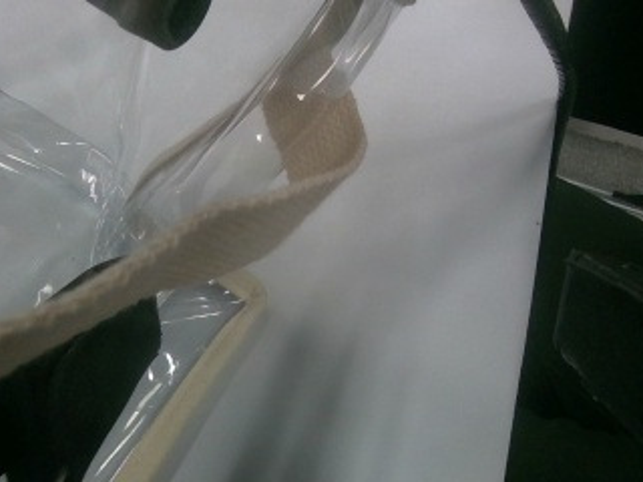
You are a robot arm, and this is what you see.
the point at (209, 434) depth value: 14.9 centimetres
estimated depth of the point at (286, 266): 19.8 centimetres
depth separation the point at (493, 442) to the point at (519, 300): 4.2 centimetres
sensor-to-point at (597, 266) distance: 7.9 centimetres
the point at (424, 368)–the point at (597, 266) distance: 10.7 centimetres
